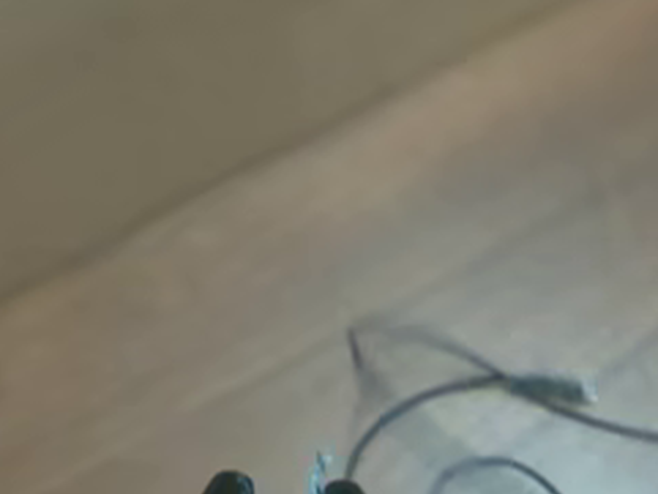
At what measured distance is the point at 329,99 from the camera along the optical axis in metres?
0.69

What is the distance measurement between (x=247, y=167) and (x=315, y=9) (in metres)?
0.15

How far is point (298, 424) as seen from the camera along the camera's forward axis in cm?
59.9

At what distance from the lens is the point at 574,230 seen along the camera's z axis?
0.63 m

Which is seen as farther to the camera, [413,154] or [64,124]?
[413,154]

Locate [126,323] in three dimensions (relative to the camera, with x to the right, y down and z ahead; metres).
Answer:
(-0.151, 0.056, 0.660)

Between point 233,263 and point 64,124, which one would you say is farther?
point 233,263

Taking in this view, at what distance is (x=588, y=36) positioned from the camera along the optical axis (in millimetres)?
708

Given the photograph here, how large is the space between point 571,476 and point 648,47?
342 millimetres

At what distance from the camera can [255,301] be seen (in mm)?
648

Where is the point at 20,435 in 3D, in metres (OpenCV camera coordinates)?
(-0.221, 0.134, 0.631)

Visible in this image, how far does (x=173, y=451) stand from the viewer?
23.83 inches

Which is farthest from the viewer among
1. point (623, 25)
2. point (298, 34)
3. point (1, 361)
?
point (623, 25)

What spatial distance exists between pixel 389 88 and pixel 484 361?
239 millimetres

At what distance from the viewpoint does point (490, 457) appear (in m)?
0.57

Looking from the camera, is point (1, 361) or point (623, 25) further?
point (623, 25)

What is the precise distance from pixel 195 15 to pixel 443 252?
24.0 centimetres

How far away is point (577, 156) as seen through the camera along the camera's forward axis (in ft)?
2.16

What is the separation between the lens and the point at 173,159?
662 mm

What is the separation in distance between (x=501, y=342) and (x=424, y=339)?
51 millimetres

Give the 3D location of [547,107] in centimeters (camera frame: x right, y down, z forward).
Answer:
(16.7, -10.8, 68.4)

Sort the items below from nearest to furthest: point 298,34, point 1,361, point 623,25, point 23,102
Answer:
point 23,102 → point 298,34 → point 1,361 → point 623,25

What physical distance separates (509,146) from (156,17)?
280 millimetres
